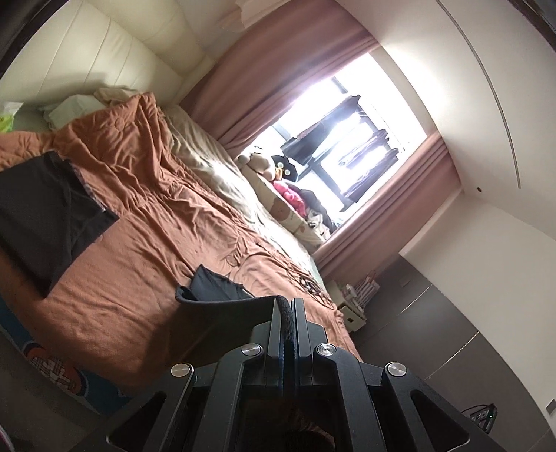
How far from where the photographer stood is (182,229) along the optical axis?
737 millimetres

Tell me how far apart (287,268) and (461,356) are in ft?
4.72

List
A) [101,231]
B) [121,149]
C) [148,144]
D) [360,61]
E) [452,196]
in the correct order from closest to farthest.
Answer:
[101,231], [121,149], [148,144], [360,61], [452,196]

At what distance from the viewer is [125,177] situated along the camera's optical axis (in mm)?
612

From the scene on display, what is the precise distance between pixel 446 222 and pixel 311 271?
1665 millimetres

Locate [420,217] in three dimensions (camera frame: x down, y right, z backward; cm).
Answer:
(-11.6, 149.3, -205.2)

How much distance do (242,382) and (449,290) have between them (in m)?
2.12

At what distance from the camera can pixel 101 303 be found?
0.954 feet

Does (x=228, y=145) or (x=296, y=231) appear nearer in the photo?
(x=228, y=145)

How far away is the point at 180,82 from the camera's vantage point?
135.0cm

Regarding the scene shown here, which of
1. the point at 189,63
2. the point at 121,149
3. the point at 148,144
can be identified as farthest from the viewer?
the point at 189,63

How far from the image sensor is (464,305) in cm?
128.1

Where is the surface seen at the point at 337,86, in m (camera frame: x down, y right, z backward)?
(-1.547, 0.635, -2.097)

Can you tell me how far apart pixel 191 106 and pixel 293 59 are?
2.921 feet

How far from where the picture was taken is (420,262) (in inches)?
76.69

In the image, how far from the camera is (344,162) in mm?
2309

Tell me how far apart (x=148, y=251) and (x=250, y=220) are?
0.88 m

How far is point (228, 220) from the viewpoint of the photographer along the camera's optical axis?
3.526ft

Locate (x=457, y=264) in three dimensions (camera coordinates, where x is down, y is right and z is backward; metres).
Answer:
(0.317, 1.634, -1.581)

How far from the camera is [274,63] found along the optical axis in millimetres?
1466

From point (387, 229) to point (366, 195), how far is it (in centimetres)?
46.1

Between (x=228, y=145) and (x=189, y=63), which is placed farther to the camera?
(x=228, y=145)

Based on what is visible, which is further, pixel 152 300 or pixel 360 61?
pixel 360 61
